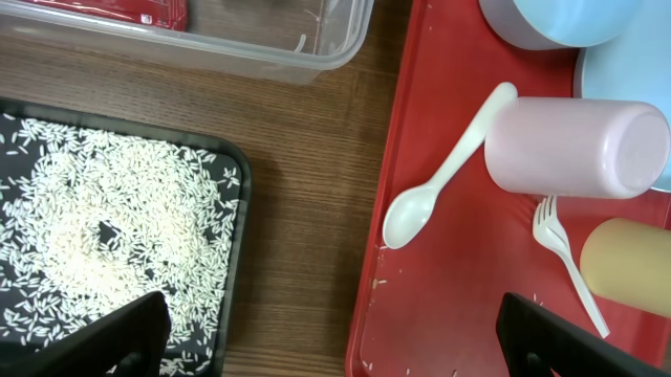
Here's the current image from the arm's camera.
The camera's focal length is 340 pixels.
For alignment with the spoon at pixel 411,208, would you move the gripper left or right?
right

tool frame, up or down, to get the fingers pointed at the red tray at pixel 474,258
down

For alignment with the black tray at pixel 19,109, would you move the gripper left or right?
left

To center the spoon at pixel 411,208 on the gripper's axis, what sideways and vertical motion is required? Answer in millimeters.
58mm right, then 56mm down

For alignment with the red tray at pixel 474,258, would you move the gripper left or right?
right

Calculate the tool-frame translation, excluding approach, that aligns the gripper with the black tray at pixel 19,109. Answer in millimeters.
198mm left, then 24mm up

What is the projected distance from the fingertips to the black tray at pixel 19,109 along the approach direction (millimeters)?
~141mm

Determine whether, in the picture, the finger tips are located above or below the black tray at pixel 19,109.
below

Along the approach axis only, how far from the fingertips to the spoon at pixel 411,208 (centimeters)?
~15.8cm

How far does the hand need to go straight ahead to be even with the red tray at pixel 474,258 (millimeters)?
~158mm

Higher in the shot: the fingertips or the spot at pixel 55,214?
the spot at pixel 55,214

